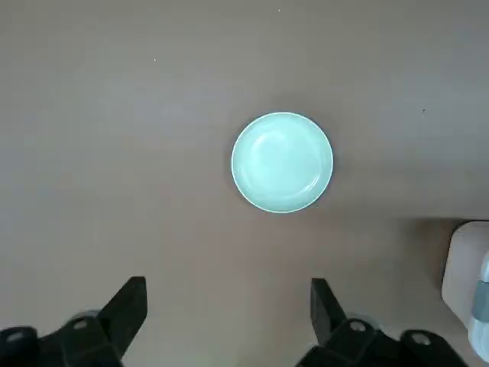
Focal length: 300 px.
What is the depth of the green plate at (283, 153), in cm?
59.7
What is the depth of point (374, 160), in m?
0.597
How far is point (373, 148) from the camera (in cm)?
59.3
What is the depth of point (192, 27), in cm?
58.0
